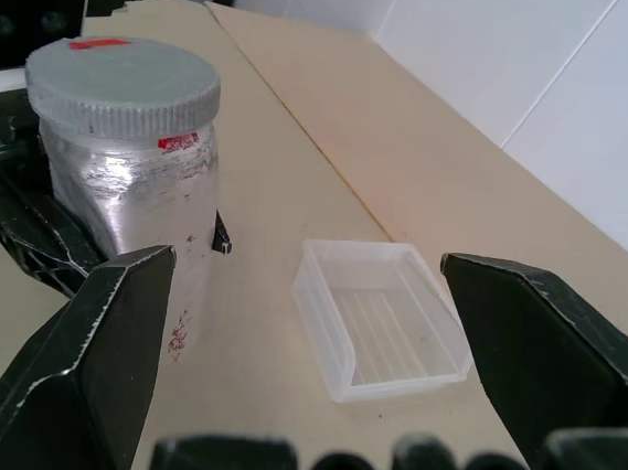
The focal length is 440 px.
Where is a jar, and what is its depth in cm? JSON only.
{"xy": [125, 107], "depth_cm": 10.2}
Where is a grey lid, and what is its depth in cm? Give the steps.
Location: (142, 87)
Opposite edges: (28, 88), (219, 88)
Span in pixels = 219 - 28 = 191 px
Physical span ≈ 4.8 cm
Depth = focal length * physical span / span in pixels = 440 * 4.8 / 191 = 11.1 cm
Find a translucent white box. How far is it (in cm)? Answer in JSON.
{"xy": [383, 322], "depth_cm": 32.1}
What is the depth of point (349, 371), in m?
0.24
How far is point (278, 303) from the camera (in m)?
0.30
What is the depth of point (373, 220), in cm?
42.1
